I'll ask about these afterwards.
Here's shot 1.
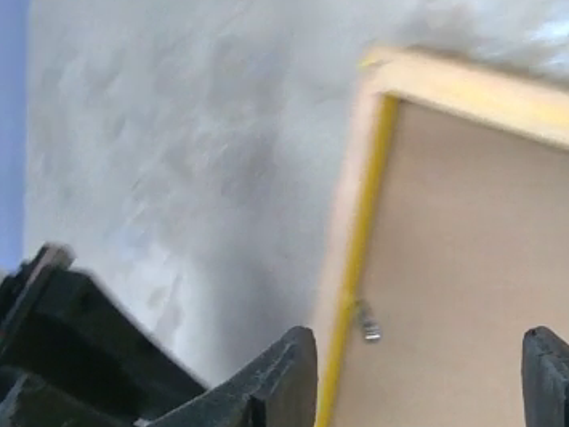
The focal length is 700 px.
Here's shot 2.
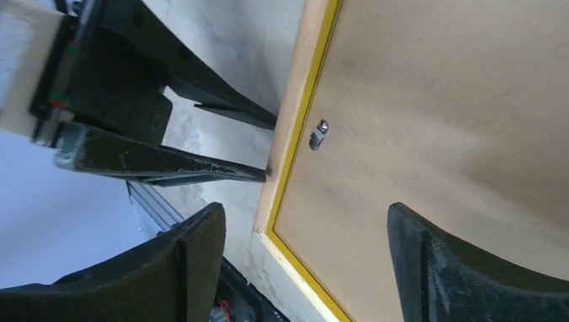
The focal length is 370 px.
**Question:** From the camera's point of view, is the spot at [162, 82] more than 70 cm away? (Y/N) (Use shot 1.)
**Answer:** N

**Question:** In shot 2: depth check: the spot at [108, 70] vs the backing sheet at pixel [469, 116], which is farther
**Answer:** The spot at [108, 70] is the more distant one.

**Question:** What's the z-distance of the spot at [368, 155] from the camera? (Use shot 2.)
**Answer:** Maybe 19.6 cm.

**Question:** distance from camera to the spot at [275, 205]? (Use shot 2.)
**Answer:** Close to 27.8 cm.

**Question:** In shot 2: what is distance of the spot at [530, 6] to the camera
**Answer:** Depth: 11.9 cm.

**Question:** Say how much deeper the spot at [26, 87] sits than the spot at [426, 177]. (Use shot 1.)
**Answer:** It's 41.2 cm deeper.

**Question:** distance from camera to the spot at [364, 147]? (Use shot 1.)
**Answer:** About 25.8 cm from the camera.

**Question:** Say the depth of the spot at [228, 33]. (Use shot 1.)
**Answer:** Maybe 37.6 cm.

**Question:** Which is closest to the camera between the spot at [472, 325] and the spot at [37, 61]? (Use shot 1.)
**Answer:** That would be the spot at [472, 325].

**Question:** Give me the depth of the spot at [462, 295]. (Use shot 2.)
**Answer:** I'd estimate 7.5 cm.

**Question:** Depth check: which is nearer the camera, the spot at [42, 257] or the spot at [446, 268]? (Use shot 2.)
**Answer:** It's the spot at [446, 268].

